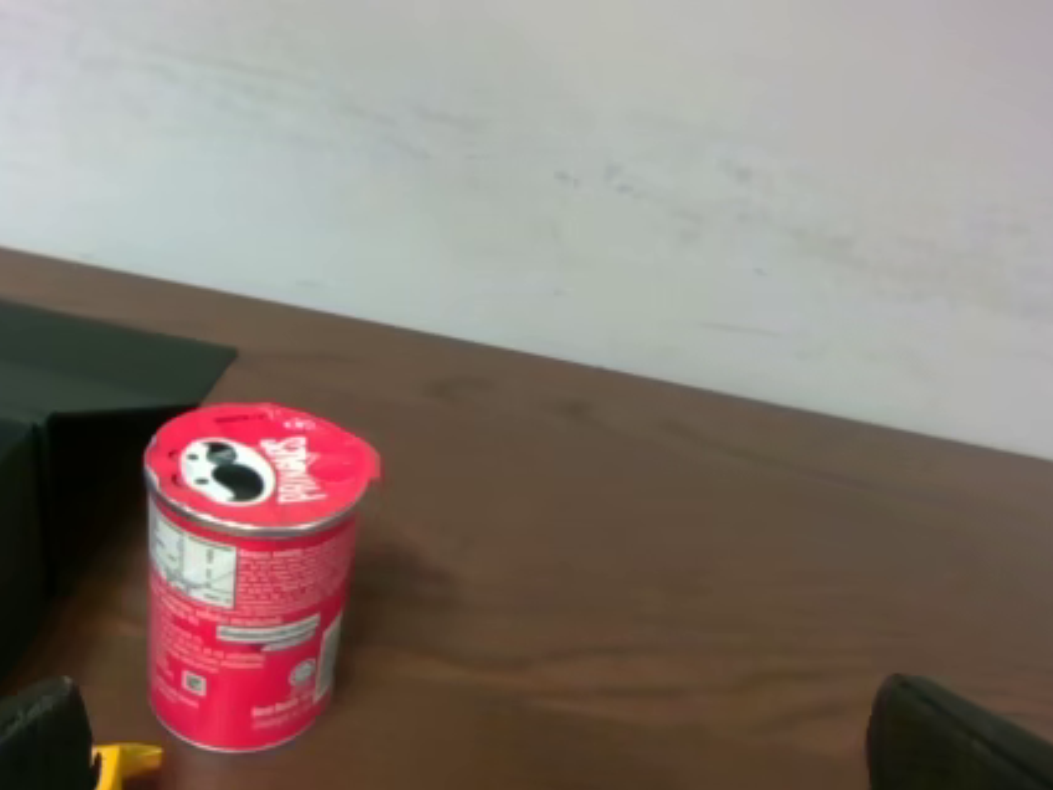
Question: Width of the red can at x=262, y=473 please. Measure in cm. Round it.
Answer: I'd say 6 cm.

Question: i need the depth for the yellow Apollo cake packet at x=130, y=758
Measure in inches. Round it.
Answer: About 10 in from the camera.

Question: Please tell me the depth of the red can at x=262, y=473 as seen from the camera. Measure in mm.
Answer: It's about 252 mm away.

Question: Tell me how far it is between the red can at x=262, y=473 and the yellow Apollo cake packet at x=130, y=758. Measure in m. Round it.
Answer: I'd say 0.10 m.

